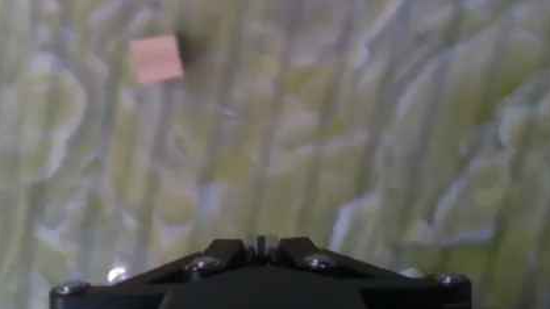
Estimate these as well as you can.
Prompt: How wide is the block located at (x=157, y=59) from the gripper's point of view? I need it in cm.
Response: About 3.1 cm.

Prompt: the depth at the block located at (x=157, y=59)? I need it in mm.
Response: I'd estimate 409 mm.

